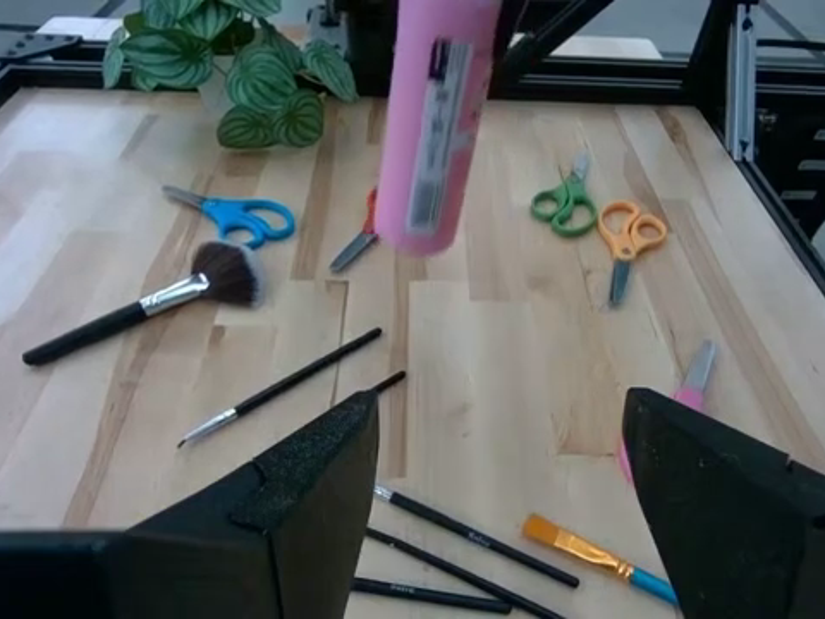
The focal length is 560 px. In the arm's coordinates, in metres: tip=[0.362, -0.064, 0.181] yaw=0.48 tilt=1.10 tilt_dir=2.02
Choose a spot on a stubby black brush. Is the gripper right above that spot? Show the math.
Stubby black brush: at (140, 317)
Where the gripper would land: below the image
Offset right in the image ≈ -0.210 m
Offset up in the image ≈ 0.190 m
Image right, in the arm's axes = (cos(yaw), sin(yaw)) = (cos(0.48), sin(0.48)) = (0.887, 0.462)
Image up, in the arm's axes = (-sin(yaw), cos(yaw)) = (-0.462, 0.887)
Move = offset right * image right + offset up * image up = -0.210 * (0.887, 0.462) + 0.190 * (-0.462, 0.887) = (-0.274, 0.072) m
Target = tip + move = (0.362, -0.064) + (-0.274, 0.072) = (0.088, 0.008) m
Distance to move = sqrt((-0.274)^2 + 0.072^2) = 0.283 m
Lined up (within 0.02 m)? 0.283 >= 0.02, so no
